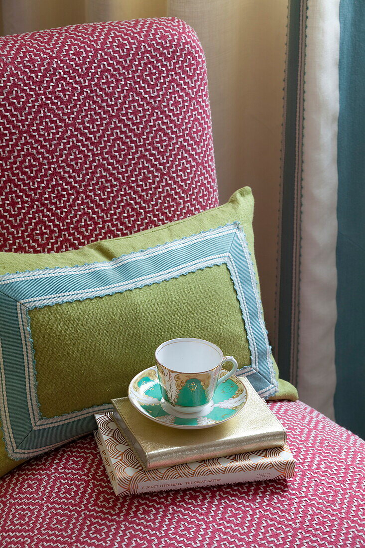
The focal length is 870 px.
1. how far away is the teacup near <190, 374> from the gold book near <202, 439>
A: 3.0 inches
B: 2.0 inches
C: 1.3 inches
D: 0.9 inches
A
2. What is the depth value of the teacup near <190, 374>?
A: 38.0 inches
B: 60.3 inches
A
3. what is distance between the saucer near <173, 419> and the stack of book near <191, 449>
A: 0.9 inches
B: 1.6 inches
B
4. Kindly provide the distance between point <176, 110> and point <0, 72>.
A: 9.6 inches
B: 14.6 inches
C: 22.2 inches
A
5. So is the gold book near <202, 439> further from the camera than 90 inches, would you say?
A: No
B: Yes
A
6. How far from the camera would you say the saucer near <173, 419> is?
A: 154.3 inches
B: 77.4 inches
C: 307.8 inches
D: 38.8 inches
D
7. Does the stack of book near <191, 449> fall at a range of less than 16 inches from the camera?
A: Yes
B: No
B
